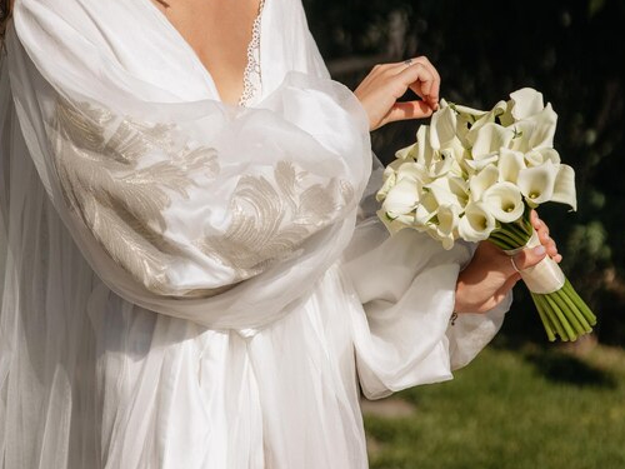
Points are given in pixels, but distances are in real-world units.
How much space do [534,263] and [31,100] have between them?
0.93 m

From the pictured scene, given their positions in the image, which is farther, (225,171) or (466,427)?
(466,427)

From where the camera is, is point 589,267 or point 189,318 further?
point 589,267

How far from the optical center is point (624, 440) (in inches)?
186

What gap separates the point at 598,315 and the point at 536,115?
3794mm

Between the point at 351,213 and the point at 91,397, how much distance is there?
1.97 feet

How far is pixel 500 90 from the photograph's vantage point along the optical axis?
5620 millimetres

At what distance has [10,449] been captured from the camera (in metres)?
2.52

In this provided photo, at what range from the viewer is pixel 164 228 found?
81.5 inches

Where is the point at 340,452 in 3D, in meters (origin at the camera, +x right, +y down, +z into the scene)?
(0.05, 0.39, 2.35)

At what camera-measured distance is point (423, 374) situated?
8.13 ft

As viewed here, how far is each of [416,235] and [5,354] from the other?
0.83 m

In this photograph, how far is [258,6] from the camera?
8.06 ft

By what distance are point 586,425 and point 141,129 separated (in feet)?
10.5

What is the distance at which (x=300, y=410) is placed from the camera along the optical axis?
2.29 meters

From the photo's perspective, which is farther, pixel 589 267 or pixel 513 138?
pixel 589 267

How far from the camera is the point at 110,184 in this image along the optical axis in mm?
2085

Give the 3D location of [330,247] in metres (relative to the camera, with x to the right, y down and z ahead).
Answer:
(0.03, 0.02, 2.21)

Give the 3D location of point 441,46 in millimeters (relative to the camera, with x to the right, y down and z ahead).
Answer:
(564, -817, 5651)

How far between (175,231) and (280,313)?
11.3 inches

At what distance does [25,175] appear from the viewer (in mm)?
2418
